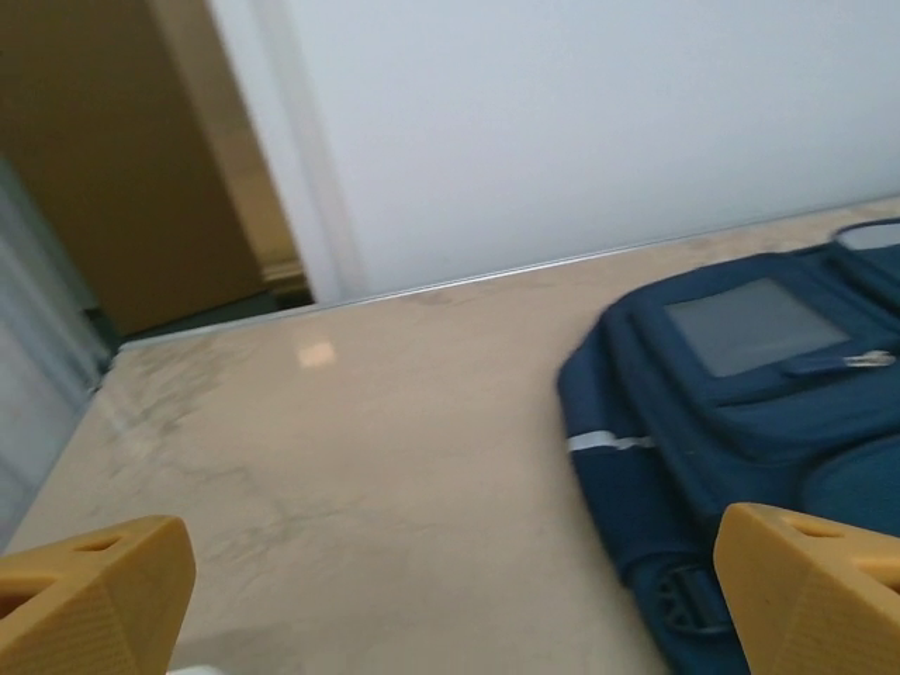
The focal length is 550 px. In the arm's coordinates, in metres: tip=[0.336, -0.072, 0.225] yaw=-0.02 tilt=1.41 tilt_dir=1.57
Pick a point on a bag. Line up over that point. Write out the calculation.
Bag: pixel (738, 380)
Going straight down, the gripper lands: below the image
Gap right in the image ≈ 0.133 m
Gap up in the image ≈ 0.168 m
Image right, in the arm's axes = (cos(yaw), sin(yaw)) = (cos(-0.02), sin(-0.02)) = (1.000, -0.020)
Image up, in the arm's axes = (-sin(yaw), cos(yaw)) = (0.020, 1.000)
Move = gap right · image right + gap up · image up = 0.133 · (1.000, -0.020) + 0.168 · (0.020, 1.000) = (0.136, 0.165) m
Goal = tip + move = (0.336, -0.072) + (0.136, 0.165) = (0.472, 0.093) m
Length of the move = √(0.136² + 0.165²) = 0.214 m
Lined up before moving (within 0.02 m)? 0.214 ≥ 0.02, so no
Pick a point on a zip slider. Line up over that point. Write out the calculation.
Zip slider: pixel (802, 366)
Going straight down, the gripper lands: below the image
Gap right in the image ≈ 0.164 m
Gap up in the image ≈ 0.167 m
Image right, in the arm's axes = (cos(yaw), sin(yaw)) = (cos(-0.02), sin(-0.02)) = (1.000, -0.020)
Image up, in the arm's axes = (-sin(yaw), cos(yaw)) = (0.020, 1.000)
Move = gap right · image right + gap up · image up = 0.164 · (1.000, -0.020) + 0.167 · (0.020, 1.000) = (0.167, 0.164) m
Goal = tip + move = (0.336, -0.072) + (0.167, 0.164) = (0.503, 0.092) m
Length of the move = √(0.167² + 0.164²) = 0.234 m
Lined up before moving (within 0.02 m)? 0.234 ≥ 0.02, so no
